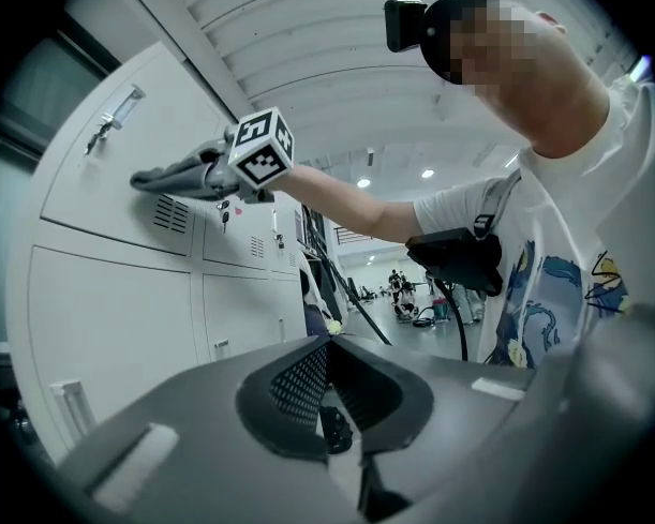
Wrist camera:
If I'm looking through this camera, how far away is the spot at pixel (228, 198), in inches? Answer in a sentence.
It's about 15.0 inches away.
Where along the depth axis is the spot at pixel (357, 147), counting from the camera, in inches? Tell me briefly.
About 57.2 inches.
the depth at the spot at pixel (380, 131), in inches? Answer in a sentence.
It's roughly 50.0 inches from the lens.
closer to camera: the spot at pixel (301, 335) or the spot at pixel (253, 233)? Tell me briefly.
Going with the spot at pixel (253, 233).
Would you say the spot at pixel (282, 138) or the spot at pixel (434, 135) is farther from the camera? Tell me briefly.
The spot at pixel (434, 135), I'd say.
